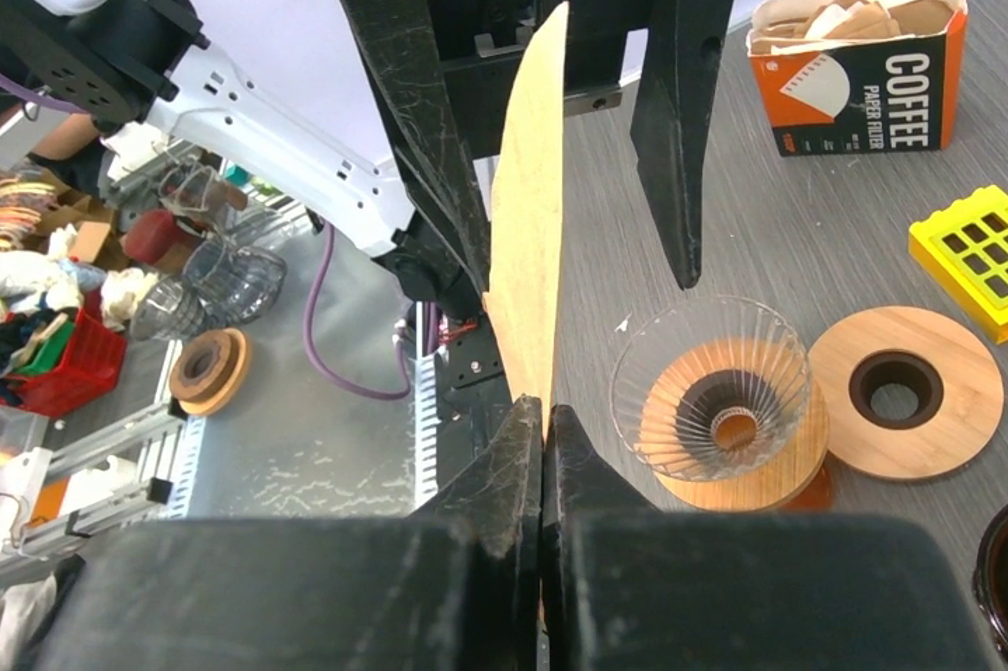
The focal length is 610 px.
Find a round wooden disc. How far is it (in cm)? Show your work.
Pixel: (913, 450)
Edge pixels: (893, 307), (928, 476)
Size in pixels = √((928 − 893)² + (476 − 307)²) = 173 px
Physical size ≈ 11.6 cm
Distance = focal length × physical size ÷ size in pixels = 610 × 11.6 ÷ 173 = 40.9 cm
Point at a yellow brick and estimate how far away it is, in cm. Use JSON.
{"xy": [987, 251], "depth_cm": 41.1}
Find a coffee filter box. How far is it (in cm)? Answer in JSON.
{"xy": [855, 58], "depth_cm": 43.6}
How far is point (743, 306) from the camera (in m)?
0.301
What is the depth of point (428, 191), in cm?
21.9
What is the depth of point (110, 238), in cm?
303.4
